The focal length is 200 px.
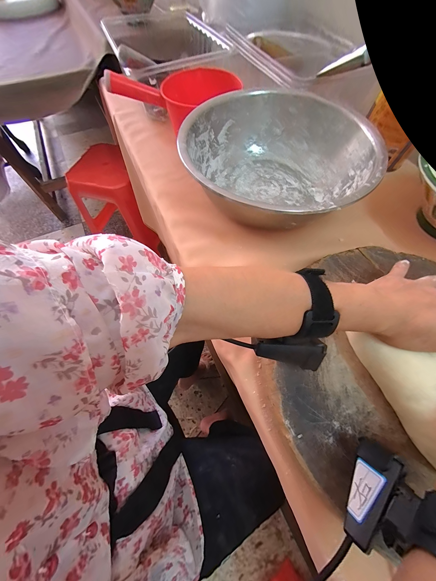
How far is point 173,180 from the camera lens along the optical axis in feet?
1.497

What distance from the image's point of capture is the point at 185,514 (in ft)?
1.079

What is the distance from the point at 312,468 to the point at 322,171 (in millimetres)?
524

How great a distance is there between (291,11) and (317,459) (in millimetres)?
1168

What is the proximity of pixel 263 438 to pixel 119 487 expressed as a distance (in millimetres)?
176

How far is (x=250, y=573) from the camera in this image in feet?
2.224

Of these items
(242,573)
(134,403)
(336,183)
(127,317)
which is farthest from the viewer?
(242,573)

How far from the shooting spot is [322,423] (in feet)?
0.742

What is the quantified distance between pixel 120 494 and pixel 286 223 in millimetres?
418

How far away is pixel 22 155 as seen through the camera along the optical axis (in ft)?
5.439

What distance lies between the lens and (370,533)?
0.507 feet

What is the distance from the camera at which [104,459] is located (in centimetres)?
22.5

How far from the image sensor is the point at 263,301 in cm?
16.1

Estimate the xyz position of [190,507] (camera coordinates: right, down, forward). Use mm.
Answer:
(-46, 356, 337)

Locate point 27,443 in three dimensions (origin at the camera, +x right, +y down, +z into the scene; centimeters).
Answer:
(-10.7, 8.6, 11.4)

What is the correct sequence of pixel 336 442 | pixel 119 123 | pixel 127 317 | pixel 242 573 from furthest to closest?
pixel 242 573 → pixel 119 123 → pixel 336 442 → pixel 127 317

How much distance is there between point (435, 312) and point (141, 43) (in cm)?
105.2

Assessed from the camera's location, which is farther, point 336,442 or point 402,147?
point 402,147

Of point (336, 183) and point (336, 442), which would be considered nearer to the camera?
point (336, 442)

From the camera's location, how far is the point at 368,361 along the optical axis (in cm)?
22.6

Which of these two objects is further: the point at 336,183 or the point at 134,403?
the point at 336,183

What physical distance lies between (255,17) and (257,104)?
0.487 meters

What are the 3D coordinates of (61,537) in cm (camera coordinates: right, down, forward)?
(-11.0, 17.2, 14.2)
